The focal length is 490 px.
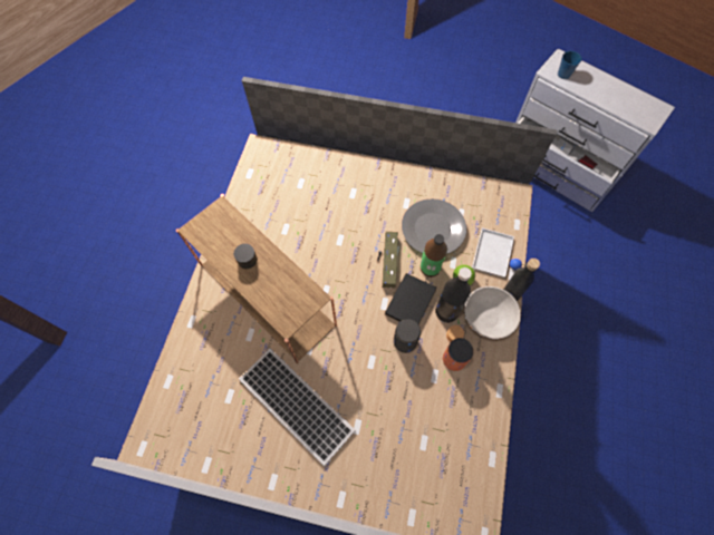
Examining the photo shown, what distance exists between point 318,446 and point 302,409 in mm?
112

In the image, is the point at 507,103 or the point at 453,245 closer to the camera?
the point at 453,245

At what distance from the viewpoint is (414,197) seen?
5.716ft

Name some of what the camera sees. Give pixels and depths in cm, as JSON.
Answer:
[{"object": "bottle", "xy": [522, 279], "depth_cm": 143.2}, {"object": "keyboard", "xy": [297, 406], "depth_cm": 142.4}, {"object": "box", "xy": [411, 299], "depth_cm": 155.0}, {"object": "cylinder", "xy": [245, 256], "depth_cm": 132.5}]

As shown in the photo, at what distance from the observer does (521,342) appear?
2143 mm

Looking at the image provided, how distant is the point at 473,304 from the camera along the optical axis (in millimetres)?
1550

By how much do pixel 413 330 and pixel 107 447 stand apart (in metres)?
1.41

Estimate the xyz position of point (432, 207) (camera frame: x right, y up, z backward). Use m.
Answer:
(0.264, 0.210, -1.712)

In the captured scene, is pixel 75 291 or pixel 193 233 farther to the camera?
pixel 75 291

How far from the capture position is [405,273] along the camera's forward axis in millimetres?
1589

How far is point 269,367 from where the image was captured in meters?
1.47

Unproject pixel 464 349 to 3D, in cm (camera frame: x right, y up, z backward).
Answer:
(30.8, -23.5, -139.4)

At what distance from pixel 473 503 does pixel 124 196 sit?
2141mm

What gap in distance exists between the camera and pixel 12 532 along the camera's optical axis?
6.051 ft

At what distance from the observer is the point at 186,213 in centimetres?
243.5

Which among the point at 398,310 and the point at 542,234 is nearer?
the point at 398,310

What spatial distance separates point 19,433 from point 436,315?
177.4 cm

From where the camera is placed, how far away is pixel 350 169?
179.5 cm
